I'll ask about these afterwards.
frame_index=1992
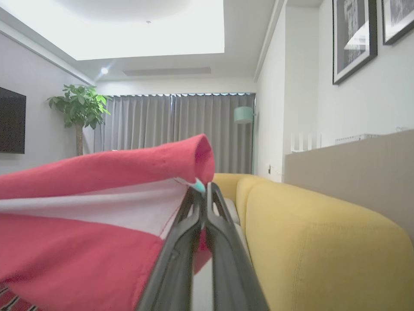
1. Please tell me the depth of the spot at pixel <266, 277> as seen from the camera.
Approx. 65.9 cm.
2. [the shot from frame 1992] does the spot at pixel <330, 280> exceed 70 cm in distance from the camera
No.
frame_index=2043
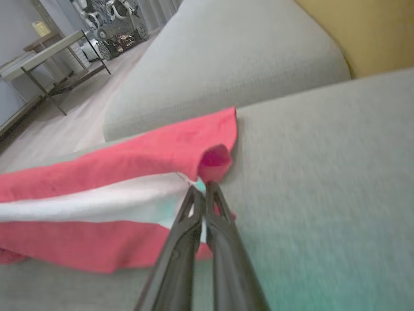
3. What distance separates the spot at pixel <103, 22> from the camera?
Approx. 299.6 cm.
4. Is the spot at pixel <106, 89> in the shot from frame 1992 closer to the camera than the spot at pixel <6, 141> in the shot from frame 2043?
No.
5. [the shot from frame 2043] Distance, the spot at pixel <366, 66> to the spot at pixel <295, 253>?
Approx. 39.8 cm.
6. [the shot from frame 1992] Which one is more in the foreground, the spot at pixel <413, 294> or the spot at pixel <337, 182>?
The spot at pixel <413, 294>.
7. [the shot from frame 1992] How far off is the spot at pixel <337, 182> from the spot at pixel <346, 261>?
Approx. 53.7 cm.
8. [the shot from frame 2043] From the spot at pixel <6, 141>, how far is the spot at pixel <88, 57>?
Approx. 174.0 cm.
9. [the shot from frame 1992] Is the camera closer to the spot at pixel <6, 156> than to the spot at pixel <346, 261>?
No.
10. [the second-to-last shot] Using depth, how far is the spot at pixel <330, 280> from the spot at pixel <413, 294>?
Approx. 19.6 cm.
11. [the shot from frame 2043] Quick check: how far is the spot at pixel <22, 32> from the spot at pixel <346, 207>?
Approx. 360.4 cm.
